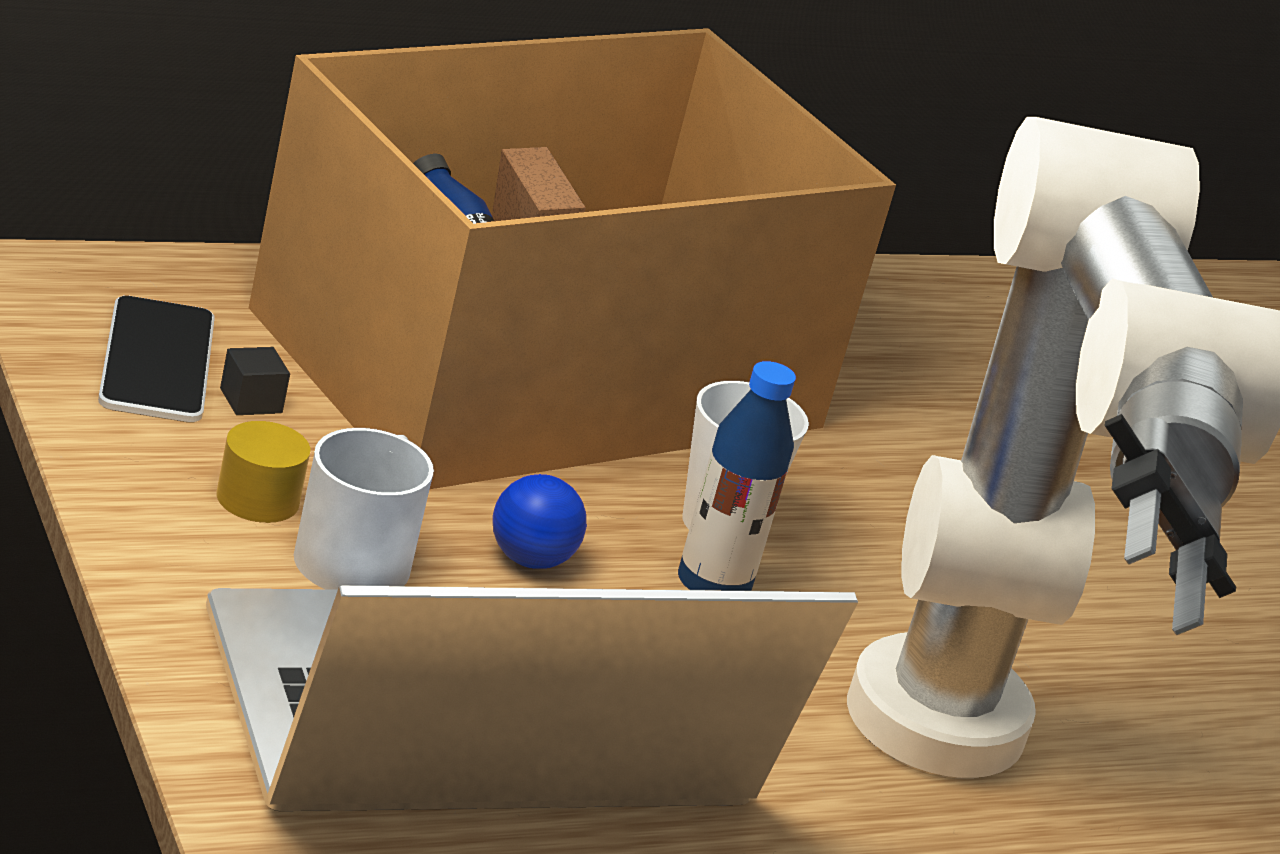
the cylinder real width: 0.06 meters.
